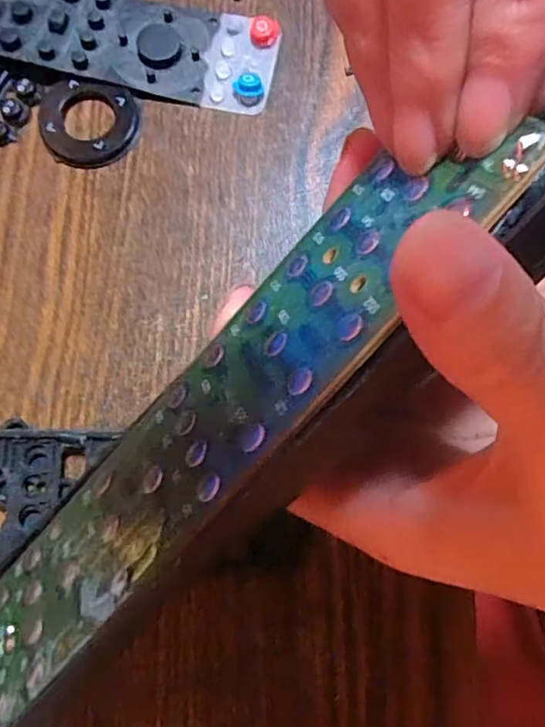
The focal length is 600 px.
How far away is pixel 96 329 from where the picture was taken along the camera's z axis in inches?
8.26

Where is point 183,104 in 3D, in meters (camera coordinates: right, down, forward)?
(-0.029, -0.091, 0.223)

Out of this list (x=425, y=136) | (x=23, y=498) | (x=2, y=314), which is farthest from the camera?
(x=2, y=314)

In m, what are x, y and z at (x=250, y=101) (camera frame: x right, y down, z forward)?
(-0.006, -0.092, 0.220)

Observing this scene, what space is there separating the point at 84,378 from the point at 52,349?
1.5 centimetres

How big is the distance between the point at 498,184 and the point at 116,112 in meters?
0.17

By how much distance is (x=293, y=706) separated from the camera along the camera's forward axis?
0.17m

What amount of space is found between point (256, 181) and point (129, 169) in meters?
0.04

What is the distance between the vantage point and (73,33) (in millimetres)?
229

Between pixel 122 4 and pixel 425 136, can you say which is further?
pixel 122 4

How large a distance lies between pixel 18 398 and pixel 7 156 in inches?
3.38

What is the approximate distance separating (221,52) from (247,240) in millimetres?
72

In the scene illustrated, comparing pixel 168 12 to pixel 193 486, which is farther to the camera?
pixel 168 12

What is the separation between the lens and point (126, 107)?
0.736 ft

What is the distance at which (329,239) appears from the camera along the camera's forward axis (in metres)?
0.11

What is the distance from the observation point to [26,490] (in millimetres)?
195

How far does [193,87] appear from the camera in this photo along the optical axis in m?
0.22

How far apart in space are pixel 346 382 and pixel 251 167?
0.477ft

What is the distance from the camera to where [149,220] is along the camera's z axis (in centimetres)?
21.7

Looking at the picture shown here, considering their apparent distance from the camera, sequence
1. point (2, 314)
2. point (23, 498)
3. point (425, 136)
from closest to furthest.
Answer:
point (425, 136) < point (23, 498) < point (2, 314)

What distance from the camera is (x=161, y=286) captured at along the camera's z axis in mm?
210

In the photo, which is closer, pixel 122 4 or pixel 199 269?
pixel 199 269

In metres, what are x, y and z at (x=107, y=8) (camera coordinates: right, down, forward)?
(-0.056, -0.127, 0.233)
